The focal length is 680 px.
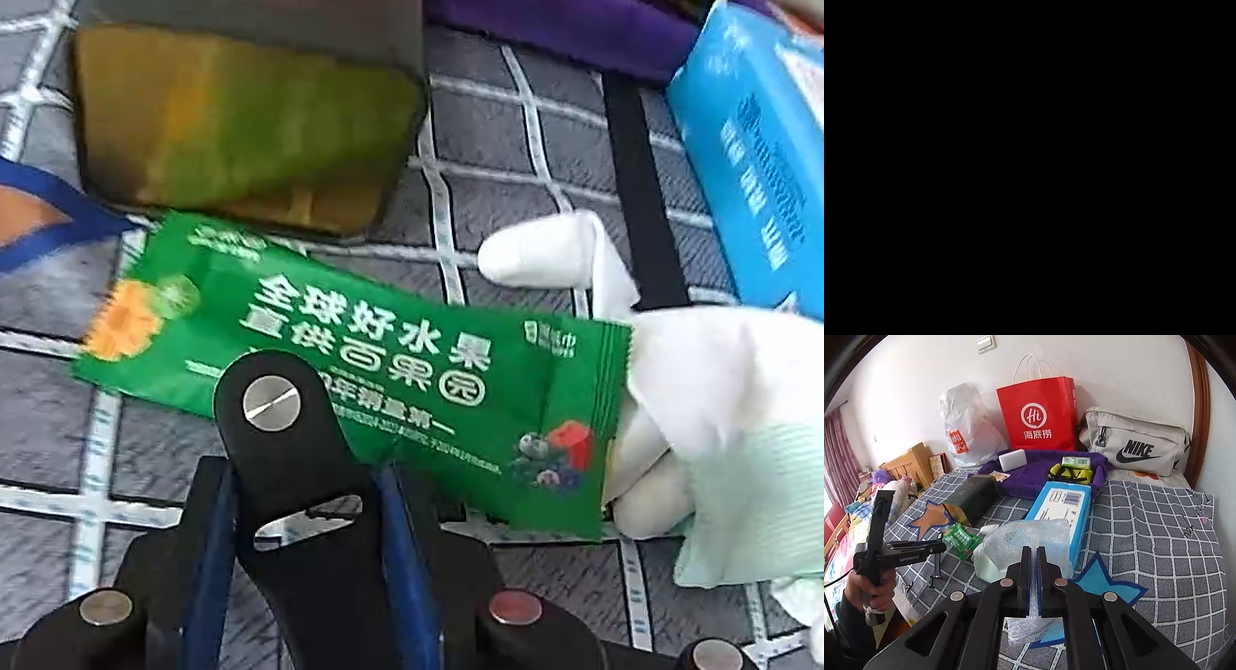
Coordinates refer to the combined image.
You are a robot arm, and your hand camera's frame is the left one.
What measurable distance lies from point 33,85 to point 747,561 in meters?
0.242

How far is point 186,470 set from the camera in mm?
136

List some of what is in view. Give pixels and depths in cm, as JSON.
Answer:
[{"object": "pale green cloth", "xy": [780, 423], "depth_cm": 15.3}, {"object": "blue wipes pack", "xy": [812, 169], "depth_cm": 19.0}, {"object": "green snack packet", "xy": [362, 378], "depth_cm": 15.1}, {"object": "dark box", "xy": [251, 57], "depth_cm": 12.8}, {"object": "black plastic clamp", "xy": [284, 423], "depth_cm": 12.0}]

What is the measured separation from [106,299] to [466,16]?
0.176m

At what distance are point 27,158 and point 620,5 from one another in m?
0.224

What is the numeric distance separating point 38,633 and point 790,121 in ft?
0.809

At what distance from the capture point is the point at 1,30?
0.593ft

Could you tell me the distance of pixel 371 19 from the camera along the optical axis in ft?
0.452

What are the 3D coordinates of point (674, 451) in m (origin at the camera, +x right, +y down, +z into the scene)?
(0.063, 0.028, 0.152)

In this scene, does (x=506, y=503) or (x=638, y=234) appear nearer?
(x=506, y=503)

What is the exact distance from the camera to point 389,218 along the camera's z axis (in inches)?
7.52

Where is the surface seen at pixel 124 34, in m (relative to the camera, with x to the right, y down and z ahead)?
(-0.057, -0.062, 0.120)

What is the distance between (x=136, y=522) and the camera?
126mm

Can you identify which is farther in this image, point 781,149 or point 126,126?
point 781,149

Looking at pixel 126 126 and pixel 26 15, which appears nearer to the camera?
pixel 126 126

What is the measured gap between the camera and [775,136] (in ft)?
0.675

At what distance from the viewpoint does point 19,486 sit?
0.121 meters

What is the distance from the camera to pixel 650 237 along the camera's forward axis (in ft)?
0.735
